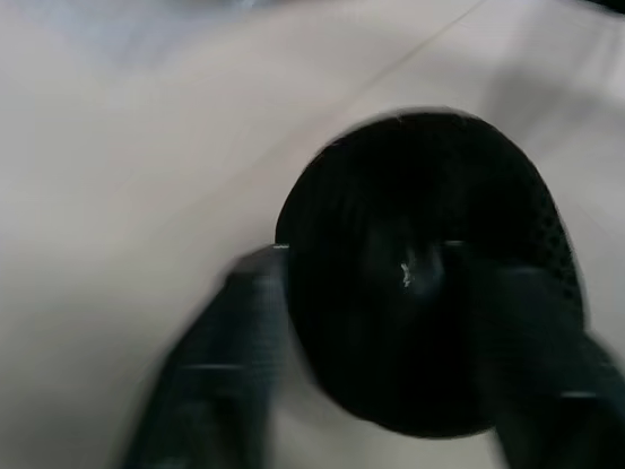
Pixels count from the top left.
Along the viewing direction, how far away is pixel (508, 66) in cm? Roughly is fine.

About 36 cm

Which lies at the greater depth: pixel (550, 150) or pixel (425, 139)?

Pixel (550, 150)

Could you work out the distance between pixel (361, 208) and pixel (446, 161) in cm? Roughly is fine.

About 2 cm

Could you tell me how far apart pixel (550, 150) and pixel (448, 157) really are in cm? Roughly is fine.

About 21 cm

